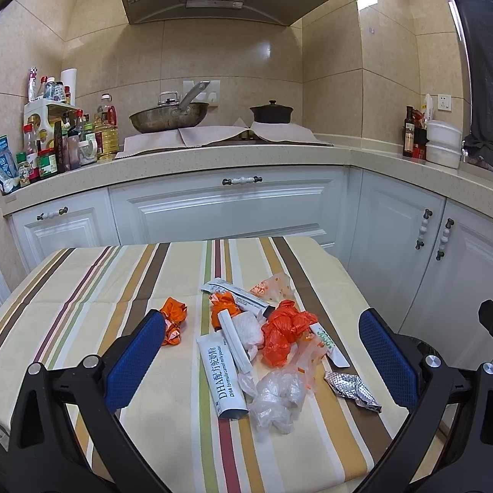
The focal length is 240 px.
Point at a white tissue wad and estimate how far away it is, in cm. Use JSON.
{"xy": [247, 330], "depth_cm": 27.6}
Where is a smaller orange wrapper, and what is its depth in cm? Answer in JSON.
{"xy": [173, 318], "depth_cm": 28.9}
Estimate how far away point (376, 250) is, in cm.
75.9
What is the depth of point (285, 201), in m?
0.763
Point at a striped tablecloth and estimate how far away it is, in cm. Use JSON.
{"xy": [118, 290], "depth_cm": 38.4}
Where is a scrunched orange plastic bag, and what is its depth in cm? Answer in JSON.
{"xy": [285, 335], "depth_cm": 26.9}
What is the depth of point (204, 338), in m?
0.298
